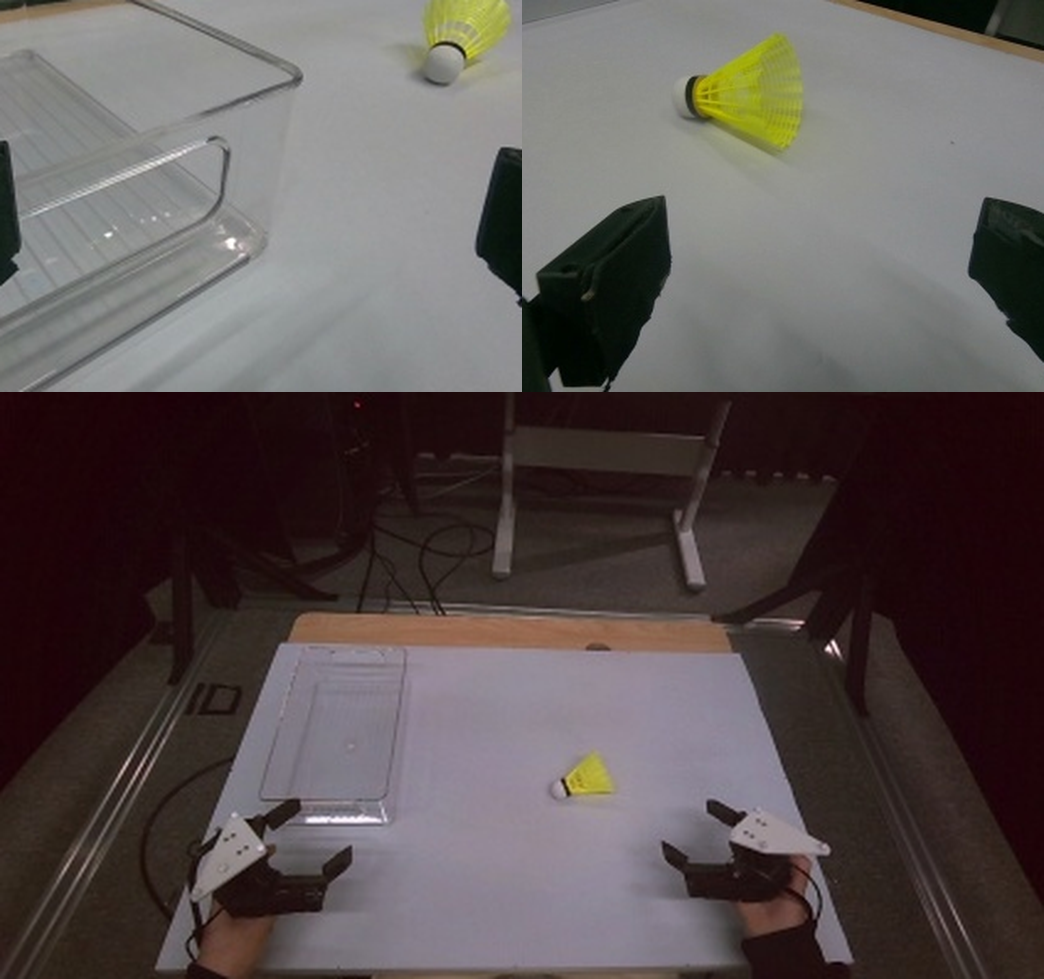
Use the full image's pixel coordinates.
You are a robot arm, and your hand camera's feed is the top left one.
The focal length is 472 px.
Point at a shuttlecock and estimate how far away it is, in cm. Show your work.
Position in the image: (464, 29)
Edges: (430, 1), (480, 54)
Span in the image = √((480 − 430)² + (54 − 1)²) = 73 px
Real span ≈ 5.7 cm
Distance from the camera = focal length × real span ÷ span in the image = 472 × 5.7 ÷ 73 = 36.9 cm
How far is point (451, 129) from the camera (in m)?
0.29
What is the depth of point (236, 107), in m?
0.14
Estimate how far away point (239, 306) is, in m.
0.17
